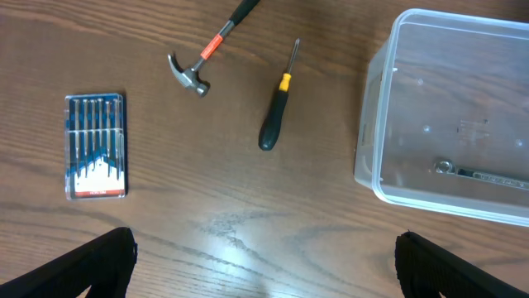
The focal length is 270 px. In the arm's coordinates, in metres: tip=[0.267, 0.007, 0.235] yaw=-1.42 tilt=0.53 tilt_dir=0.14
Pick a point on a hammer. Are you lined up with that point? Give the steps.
Hammer: pixel (186, 75)
Spot straight below the gripper: (264, 190)
Offset right in the image ≈ -0.101 m
Offset up in the image ≈ 0.144 m
Image right, in the arm's axes = (cos(yaw), sin(yaw)) = (cos(-1.42), sin(-1.42)) = (0.150, -0.989)
Image up, in the arm's axes = (-sin(yaw), cos(yaw)) = (0.989, 0.150)
Move = offset right × image right + offset up × image up = -0.101 × (0.150, -0.989) + 0.144 × (0.989, 0.150) = (0.127, 0.121) m
Goal = tip + move = (0.267, 0.007) + (0.127, 0.121) = (0.394, 0.128) m
Length of the move = √(0.127² + 0.121²) = 0.175 m
Lined up (within 0.02 m)? 0.175 ≥ 0.02, so no
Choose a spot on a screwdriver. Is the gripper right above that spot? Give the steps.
Screwdriver: pixel (269, 136)
Spot straight below the gripper: (264, 190)
Offset right in the image ≈ 0.005 m
Offset up in the image ≈ 0.067 m
Image right, in the arm's axes = (cos(yaw), sin(yaw)) = (cos(-1.42), sin(-1.42)) = (0.150, -0.989)
Image up, in the arm's axes = (-sin(yaw), cos(yaw)) = (0.989, 0.150)
Move = offset right × image right + offset up × image up = 0.005 × (0.150, -0.989) + 0.067 × (0.989, 0.150) = (0.067, 0.005) m
Goal = tip + move = (0.267, 0.007) + (0.067, 0.005) = (0.334, 0.012) m
Length of the move = √(0.067² + 0.005²) = 0.067 m
Lined up (within 0.02 m)? 0.067 ≥ 0.02, so no
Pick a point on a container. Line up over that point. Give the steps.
Container: pixel (443, 147)
Spot straight below the gripper: (264, 190)
Offset right in the image ≈ 0.229 m
Offset up in the image ≈ 0.055 m
Image right, in the arm's axes = (cos(yaw), sin(yaw)) = (cos(-1.42), sin(-1.42)) = (0.150, -0.989)
Image up, in the arm's axes = (-sin(yaw), cos(yaw)) = (0.989, 0.150)
Move = offset right × image right + offset up × image up = 0.229 × (0.150, -0.989) + 0.055 × (0.989, 0.150) = (0.089, -0.218) m
Goal = tip + move = (0.267, 0.007) + (0.089, -0.218) = (0.356, -0.211) m
Length of the move = √(0.089² + (-0.218)²) = 0.235 m
Lined up before moving (within 0.02 m)? 0.235 ≥ 0.02, so no
